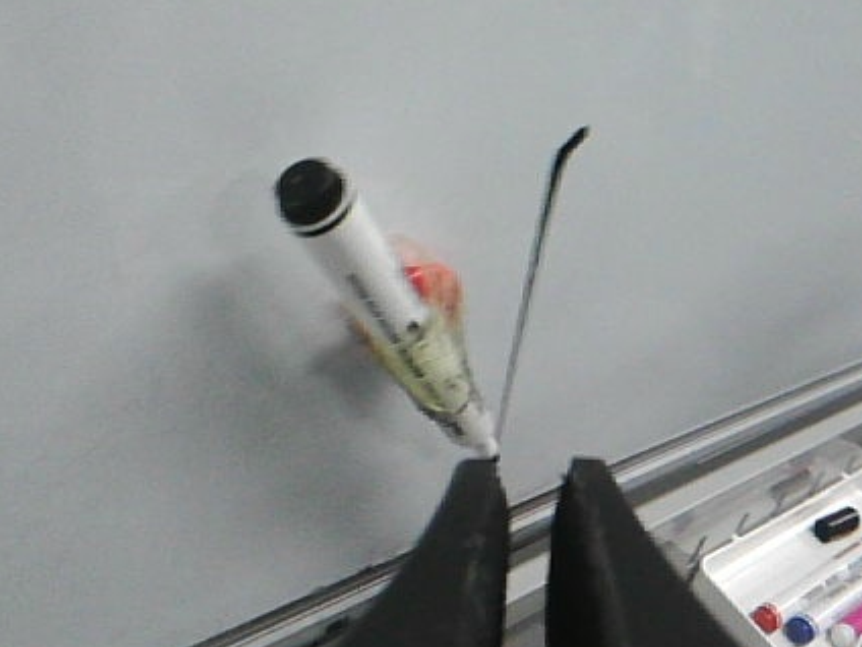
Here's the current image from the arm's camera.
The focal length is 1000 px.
Where would you grab the whiteboard seen at (834, 27), its right or left side, to pull it in toward the middle of the image?
=> left
Someone sees this photo directly on a screen. Which half, right or left, should they look at to find the part of the whiteboard seen at (834, 27)?
=> right
